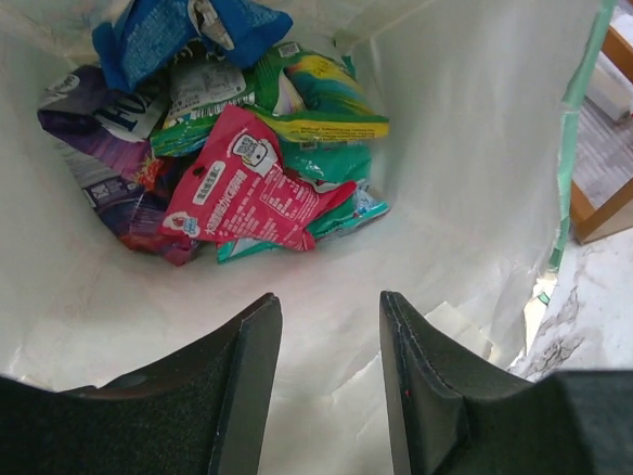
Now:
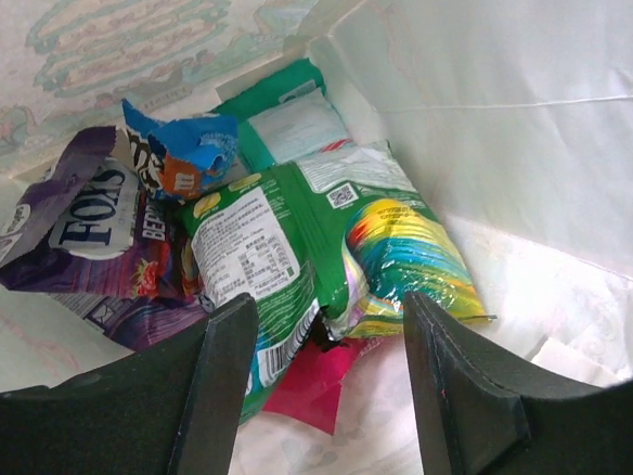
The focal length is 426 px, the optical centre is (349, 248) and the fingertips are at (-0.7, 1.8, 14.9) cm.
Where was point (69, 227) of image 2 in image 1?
[105, 106]
